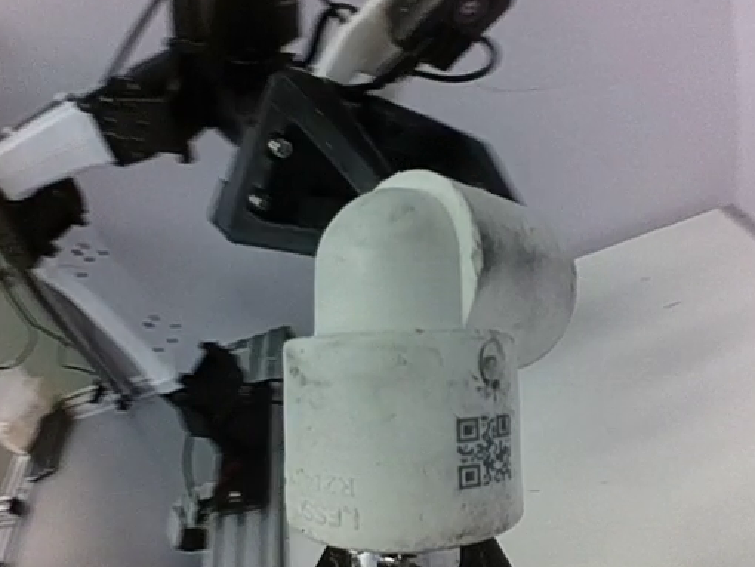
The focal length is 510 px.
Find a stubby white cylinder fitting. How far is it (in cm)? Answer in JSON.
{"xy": [401, 419], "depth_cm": 6.9}
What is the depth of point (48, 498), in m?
0.635
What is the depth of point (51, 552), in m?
0.547
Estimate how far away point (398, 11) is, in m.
0.193
